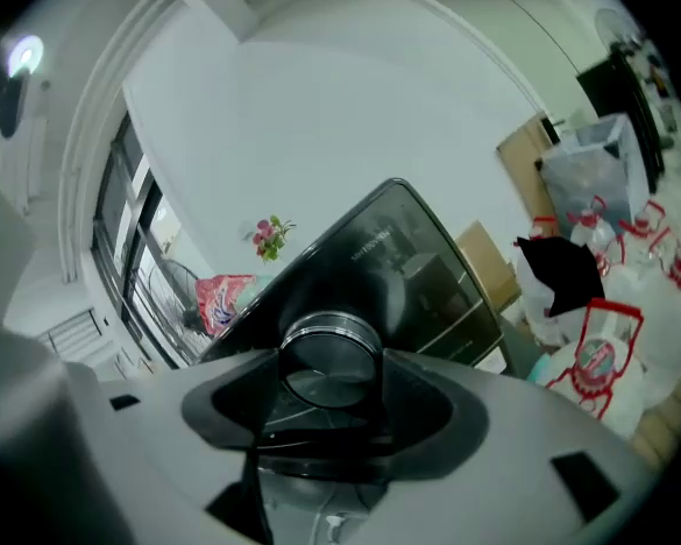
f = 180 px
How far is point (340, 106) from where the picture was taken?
around 66.9 cm
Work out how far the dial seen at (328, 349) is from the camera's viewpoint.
around 9.0 cm
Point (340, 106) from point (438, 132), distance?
around 49.4 cm
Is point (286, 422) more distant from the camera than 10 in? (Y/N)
N
